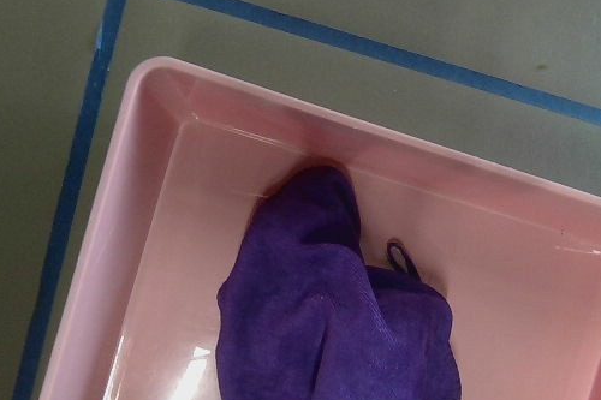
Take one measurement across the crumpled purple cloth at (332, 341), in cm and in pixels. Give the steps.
Actual size: about 13.5 cm
Edges: (215, 356), (450, 326)
Size in pixels = sqrt((450 - 215)^2 + (356 - 326)^2) = 237 px
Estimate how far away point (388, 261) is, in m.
0.343
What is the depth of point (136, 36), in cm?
32.0
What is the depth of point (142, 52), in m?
0.321
